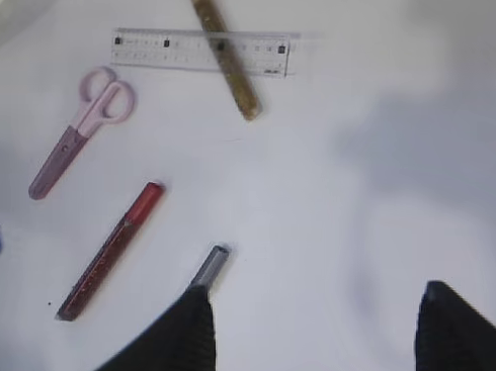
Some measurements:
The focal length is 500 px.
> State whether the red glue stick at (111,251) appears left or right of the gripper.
left
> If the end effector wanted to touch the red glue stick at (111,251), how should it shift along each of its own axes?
left 5.8 inches, then down 4.8 inches, then forward 9.0 inches
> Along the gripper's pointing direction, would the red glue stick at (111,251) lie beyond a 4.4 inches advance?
yes
